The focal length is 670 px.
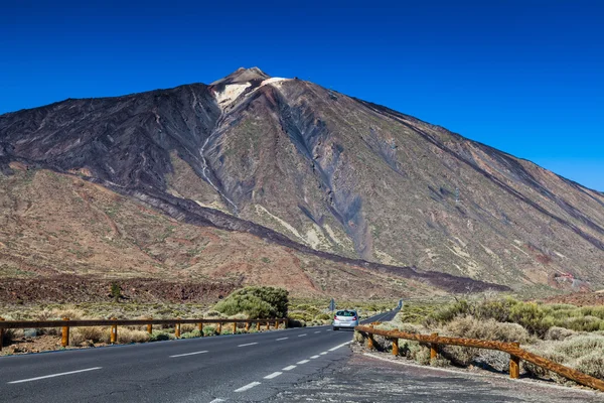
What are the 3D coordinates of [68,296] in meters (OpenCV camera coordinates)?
(-22.75, 9.29, 65.06)

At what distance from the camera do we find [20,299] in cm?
5869

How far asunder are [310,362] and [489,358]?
14.2 feet

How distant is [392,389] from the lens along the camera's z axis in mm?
10820

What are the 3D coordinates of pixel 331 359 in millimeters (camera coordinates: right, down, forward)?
(781, 4141, 17516)

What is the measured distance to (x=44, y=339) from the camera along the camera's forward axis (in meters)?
21.0

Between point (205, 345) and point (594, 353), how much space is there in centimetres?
1253

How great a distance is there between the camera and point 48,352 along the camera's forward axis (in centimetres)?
1703

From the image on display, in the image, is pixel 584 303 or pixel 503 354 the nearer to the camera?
pixel 503 354

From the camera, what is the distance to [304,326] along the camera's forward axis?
152ft

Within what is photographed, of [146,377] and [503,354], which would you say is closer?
[146,377]

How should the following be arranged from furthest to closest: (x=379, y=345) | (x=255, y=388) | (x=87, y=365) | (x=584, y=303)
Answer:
(x=584, y=303) > (x=379, y=345) > (x=87, y=365) > (x=255, y=388)

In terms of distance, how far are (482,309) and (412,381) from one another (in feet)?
35.0

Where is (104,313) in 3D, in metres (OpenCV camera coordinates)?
(-12.45, 7.06, 41.94)

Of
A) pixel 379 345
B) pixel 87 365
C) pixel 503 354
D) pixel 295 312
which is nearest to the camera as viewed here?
pixel 87 365

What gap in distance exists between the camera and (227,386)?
10945mm

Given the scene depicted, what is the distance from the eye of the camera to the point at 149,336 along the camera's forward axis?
78.4 ft

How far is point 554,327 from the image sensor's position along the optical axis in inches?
878

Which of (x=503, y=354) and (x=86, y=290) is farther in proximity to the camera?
(x=86, y=290)

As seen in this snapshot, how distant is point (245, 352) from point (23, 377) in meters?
8.39

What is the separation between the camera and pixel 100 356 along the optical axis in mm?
16062

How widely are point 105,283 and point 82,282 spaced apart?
2968 mm

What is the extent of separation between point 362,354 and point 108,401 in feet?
37.1
